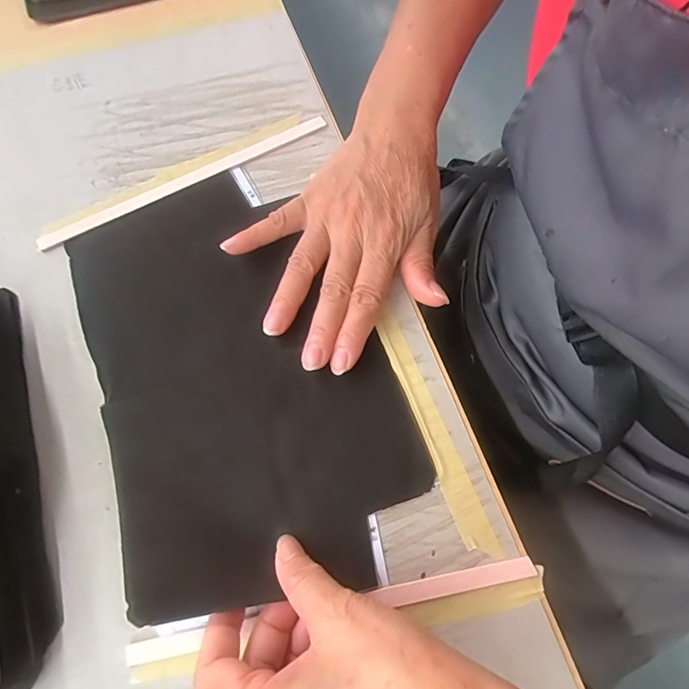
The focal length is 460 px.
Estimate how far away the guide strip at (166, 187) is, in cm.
33.0
